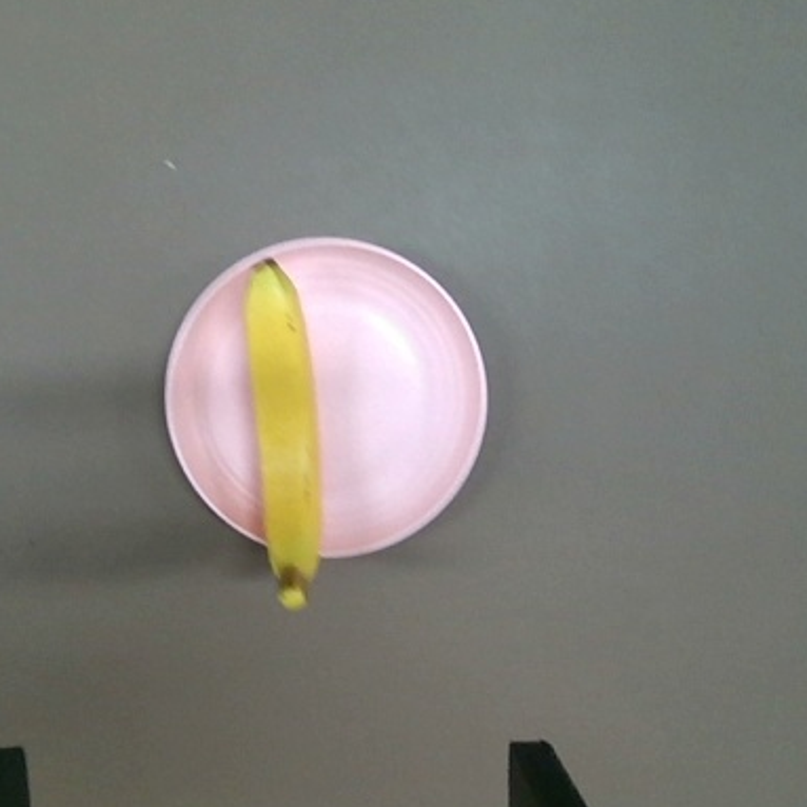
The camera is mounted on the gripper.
Is the banana narrow enough to fit between the fingers when they open to 6.6 cm? Answer yes or no.
Answer:
Yes
If the banana at (285, 441) marks the destination, how far should the plate at (390, 395) travel left/right, up/down and forward/back as the camera sees it?
Answer:
Left: 6.4 cm, down: 3.0 cm, back: 3.4 cm
